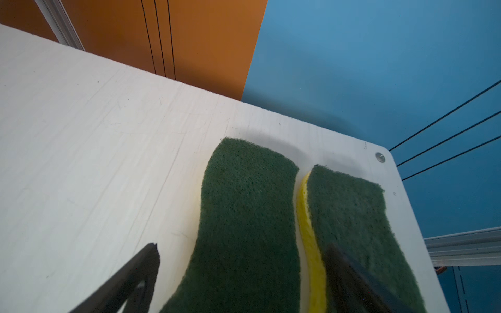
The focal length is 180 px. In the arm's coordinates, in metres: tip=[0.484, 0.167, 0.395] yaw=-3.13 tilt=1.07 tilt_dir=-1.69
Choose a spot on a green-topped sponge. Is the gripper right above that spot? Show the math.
Green-topped sponge: at (242, 271)
Spot straight below the gripper: (239, 253)
Offset right in the image ≈ 0.002 m
Offset up in the image ≈ -0.008 m
Image right, in the arm's axes = (cos(yaw), sin(yaw)) = (cos(-3.13), sin(-3.13)) = (-1.000, -0.012)
Image up, in the arm's axes = (-sin(yaw), cos(yaw)) = (0.012, -1.000)
Move = offset right × image right + offset up × image up = 0.002 × (-1.000, -0.012) + (-0.008) × (0.012, -1.000) = (-0.002, 0.008) m
Target = tip + move = (0.484, 0.167) + (-0.002, 0.008) = (0.482, 0.175) m
Distance to move = √((-0.002)² + 0.008²) = 0.008 m
Lined up (within 0.02 m)? 0.008 < 0.02, so yes
